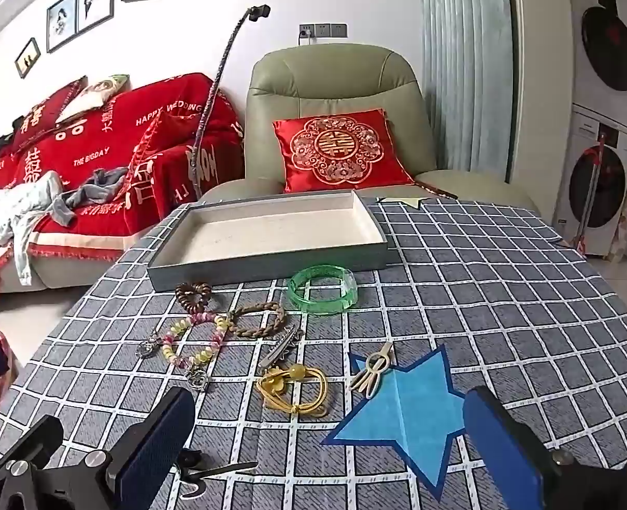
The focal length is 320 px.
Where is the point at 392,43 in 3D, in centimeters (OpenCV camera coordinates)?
(41.6, -121.6, 147.7)

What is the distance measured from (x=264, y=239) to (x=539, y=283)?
38.4 centimetres

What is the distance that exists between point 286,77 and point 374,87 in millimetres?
367

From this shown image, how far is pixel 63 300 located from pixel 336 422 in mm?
1831

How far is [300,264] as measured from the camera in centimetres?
36.4

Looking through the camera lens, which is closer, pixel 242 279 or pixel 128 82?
pixel 242 279

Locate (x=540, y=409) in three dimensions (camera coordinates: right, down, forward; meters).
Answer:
(0.181, 0.116, 0.183)

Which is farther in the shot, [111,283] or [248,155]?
[248,155]

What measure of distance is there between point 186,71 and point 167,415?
200.0 cm

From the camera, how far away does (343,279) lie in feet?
1.177

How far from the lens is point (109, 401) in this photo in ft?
0.718

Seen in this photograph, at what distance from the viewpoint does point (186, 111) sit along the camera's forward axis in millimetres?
1441

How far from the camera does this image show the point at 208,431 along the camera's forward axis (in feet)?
0.648

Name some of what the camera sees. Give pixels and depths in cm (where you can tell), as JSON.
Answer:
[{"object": "black hair clip", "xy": [189, 458], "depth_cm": 17.4}, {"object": "cream hair clip", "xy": [373, 367], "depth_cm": 24.2}, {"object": "shallow grey tray", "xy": [264, 269], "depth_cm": 36.3}, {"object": "brown twisted bracelet", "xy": [259, 320]}, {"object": "dark bead bracelet", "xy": [194, 295]}, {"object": "green bangle", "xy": [324, 281]}]

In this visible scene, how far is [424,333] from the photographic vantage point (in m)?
0.276

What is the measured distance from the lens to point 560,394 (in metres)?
0.191

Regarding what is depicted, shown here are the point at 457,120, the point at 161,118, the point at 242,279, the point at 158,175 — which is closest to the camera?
the point at 242,279

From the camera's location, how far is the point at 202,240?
1.570ft
